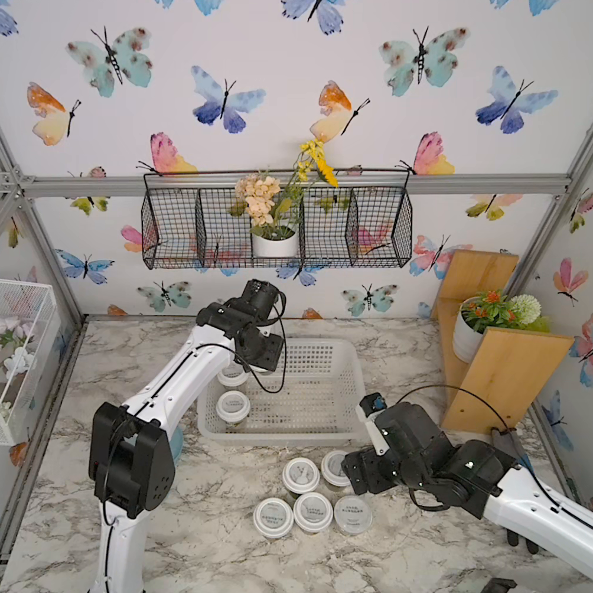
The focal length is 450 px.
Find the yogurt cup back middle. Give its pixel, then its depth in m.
(299, 475), 0.871 m
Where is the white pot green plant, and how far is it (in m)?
(475, 313), 0.943 m
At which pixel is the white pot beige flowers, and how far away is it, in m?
(271, 205), 0.838 m
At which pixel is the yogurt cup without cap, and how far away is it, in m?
(352, 514), 0.838 m
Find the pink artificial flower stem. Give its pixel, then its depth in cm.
(7, 342), 76.6 cm
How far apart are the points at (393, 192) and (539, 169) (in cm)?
31.8
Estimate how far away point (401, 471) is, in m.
0.635
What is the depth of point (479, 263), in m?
1.080
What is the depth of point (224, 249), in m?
1.127
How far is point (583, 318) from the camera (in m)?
0.948
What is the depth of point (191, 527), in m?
0.875
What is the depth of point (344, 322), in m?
1.227
